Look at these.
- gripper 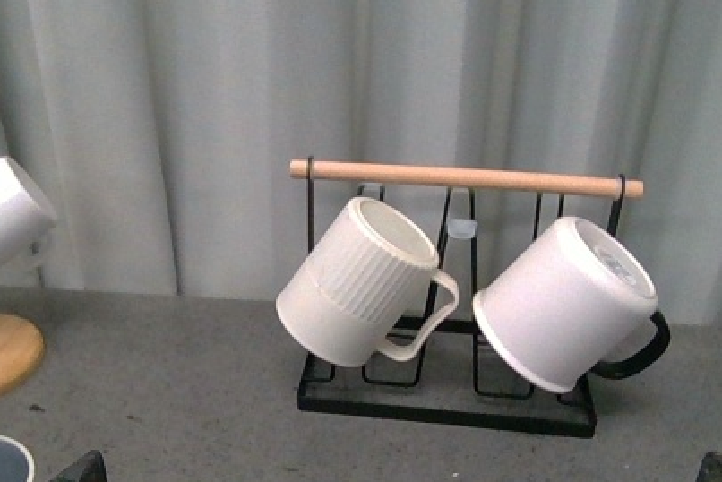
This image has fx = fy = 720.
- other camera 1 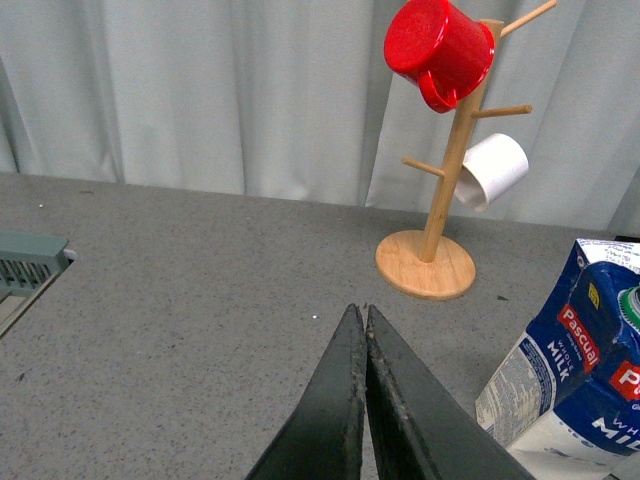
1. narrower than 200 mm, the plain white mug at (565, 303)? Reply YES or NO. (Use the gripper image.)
YES
